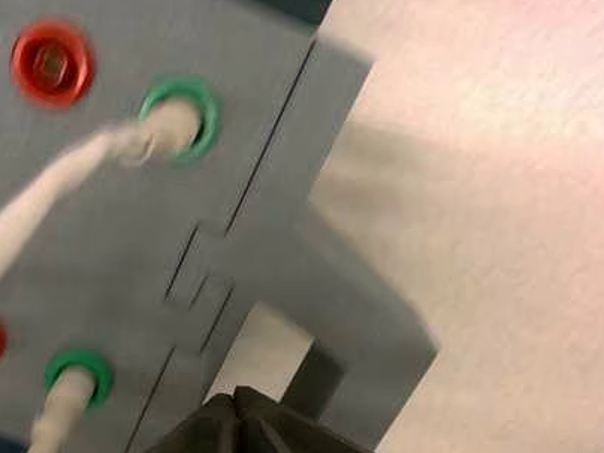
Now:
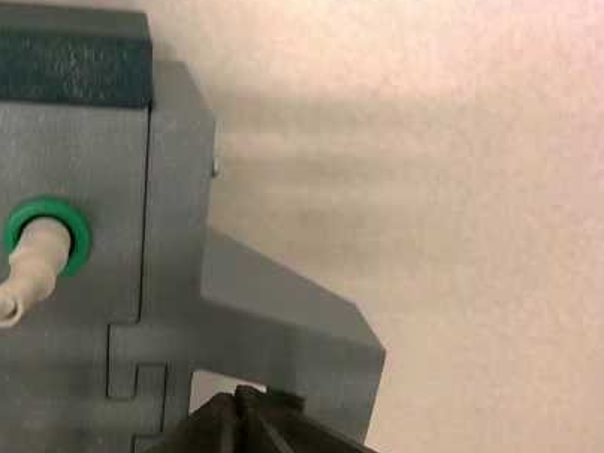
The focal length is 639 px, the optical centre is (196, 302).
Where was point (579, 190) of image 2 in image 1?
out of view
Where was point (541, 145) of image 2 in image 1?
out of view
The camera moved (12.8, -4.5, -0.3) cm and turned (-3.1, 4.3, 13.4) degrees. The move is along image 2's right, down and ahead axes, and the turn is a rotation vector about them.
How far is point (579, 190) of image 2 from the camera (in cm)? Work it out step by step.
Same point in image 1: out of view, so can't triangulate
Estimated depth ≈ 19.4 cm
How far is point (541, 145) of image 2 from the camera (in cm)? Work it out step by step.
Same point in image 1: out of view, so can't triangulate
Estimated depth ≈ 18.7 cm
